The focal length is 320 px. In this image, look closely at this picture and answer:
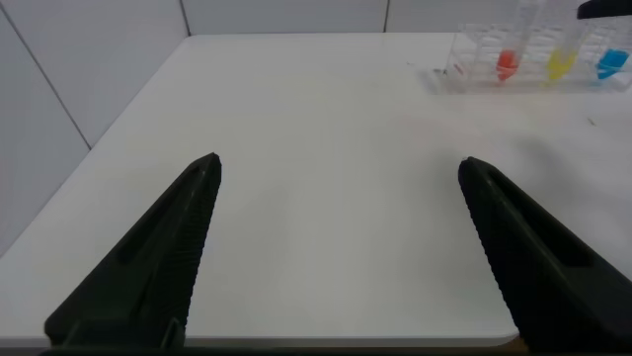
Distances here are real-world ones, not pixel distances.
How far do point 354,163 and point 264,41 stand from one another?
1.268ft

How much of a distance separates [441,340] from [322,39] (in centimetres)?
55.2

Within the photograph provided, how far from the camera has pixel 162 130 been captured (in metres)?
0.395

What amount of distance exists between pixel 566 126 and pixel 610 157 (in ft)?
0.201

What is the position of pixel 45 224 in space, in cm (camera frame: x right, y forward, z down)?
(-24.1, 28.9, 4.4)

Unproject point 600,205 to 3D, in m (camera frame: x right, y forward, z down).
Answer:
(0.268, 0.290, 0.026)

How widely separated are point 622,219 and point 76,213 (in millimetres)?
496

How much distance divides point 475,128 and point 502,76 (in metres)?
0.139

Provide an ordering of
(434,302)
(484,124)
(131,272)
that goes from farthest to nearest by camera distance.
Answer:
(484,124)
(434,302)
(131,272)

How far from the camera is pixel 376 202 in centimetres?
30.1

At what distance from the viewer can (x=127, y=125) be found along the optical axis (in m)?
0.404

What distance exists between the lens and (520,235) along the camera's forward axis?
8.0 centimetres

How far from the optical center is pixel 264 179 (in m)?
0.326

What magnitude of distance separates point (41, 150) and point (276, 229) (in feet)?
0.791

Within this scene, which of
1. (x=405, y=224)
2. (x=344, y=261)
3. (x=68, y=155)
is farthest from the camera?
(x=68, y=155)

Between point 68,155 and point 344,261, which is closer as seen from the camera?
point 344,261

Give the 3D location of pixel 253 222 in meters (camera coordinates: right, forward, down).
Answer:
(-0.051, 0.286, 0.041)

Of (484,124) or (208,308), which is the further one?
(484,124)

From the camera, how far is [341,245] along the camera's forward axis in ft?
0.873

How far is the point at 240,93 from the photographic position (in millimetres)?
457

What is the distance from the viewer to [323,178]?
0.326 meters

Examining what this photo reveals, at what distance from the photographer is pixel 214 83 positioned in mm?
483

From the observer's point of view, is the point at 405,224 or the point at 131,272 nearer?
the point at 131,272
